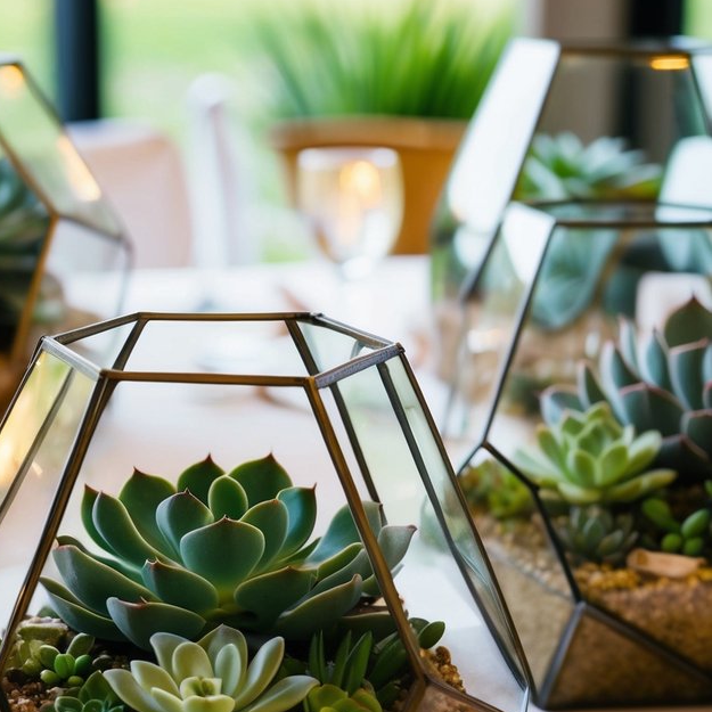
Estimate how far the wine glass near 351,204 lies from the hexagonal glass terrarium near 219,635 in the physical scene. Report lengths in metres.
About 0.72 m, straight-line.
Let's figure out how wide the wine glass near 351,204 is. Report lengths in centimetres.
Maybe 8 cm.
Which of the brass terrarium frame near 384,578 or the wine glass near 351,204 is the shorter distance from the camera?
It's the brass terrarium frame.
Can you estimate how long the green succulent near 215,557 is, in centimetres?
13 cm, roughly.
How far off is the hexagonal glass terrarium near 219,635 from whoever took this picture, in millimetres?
768 mm.
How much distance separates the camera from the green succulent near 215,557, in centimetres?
About 78 cm.
